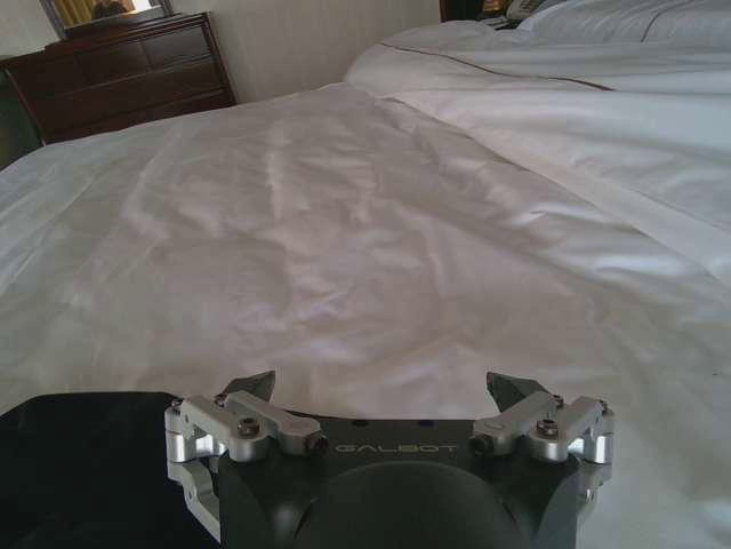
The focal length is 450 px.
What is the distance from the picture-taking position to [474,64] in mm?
805

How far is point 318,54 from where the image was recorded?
305.2cm

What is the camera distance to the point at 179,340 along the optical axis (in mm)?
453

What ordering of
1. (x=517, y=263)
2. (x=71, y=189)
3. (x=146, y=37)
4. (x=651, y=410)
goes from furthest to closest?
(x=146, y=37), (x=71, y=189), (x=517, y=263), (x=651, y=410)

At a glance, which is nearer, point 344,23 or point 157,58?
point 157,58

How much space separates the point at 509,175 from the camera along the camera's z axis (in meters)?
0.604

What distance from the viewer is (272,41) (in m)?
2.956

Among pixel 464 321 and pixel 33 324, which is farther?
pixel 33 324

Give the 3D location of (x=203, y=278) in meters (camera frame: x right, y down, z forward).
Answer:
(-0.187, 0.001, 0.536)

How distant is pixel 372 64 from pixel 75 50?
2.050m

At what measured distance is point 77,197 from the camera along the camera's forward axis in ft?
2.804

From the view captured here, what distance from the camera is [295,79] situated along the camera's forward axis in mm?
3101

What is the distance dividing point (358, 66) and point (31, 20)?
8.076 feet

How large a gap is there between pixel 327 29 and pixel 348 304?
10.026 ft

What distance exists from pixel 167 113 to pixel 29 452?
8.888 ft

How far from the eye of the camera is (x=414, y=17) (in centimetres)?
306.0

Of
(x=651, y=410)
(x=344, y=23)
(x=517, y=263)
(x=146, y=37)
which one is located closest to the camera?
(x=651, y=410)

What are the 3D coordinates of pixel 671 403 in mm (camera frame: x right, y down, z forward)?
(198, 80, 282)

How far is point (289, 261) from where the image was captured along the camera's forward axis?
539 millimetres

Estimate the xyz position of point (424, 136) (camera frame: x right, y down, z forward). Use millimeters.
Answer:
(120, -262, 833)

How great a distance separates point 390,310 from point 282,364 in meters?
0.113

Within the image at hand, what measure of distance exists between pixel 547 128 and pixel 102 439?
58.2cm

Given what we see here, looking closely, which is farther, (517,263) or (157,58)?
(157,58)
